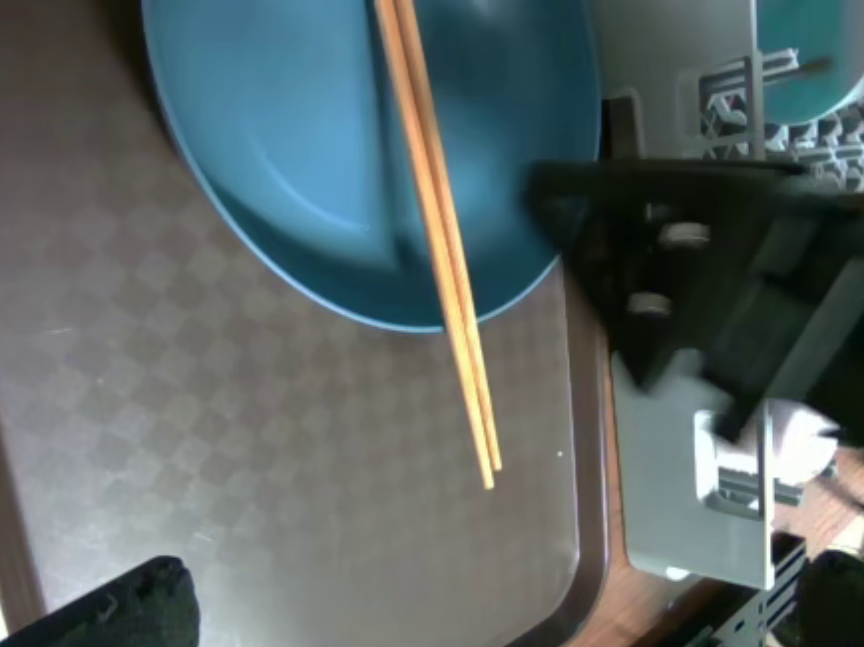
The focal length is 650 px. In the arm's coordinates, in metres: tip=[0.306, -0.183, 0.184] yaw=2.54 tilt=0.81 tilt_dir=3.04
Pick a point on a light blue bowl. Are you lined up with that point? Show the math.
Light blue bowl: at (269, 66)
Spot straight below the gripper: (137, 410)
Error right in the picture: about 0.052 m
Error up in the picture: about 0.131 m
Picture right, in the arm's axes = (cos(yaw), sin(yaw)) = (cos(2.54), sin(2.54)) = (-0.824, 0.566)
Picture up, in the arm's axes = (-sin(yaw), cos(yaw)) = (-0.566, -0.824)
Move = error right * picture right + error up * picture up = 0.052 * (-0.824, 0.566) + 0.131 * (-0.566, -0.824) = (-0.117, -0.079) m
Goal = tip + move = (0.306, -0.183) + (-0.117, -0.079) = (0.189, -0.262) m
Distance to move = sqrt((-0.117)^2 + (-0.079)^2) = 0.141 m
Lined up (within 0.02 m)? 0.141 >= 0.02, so no
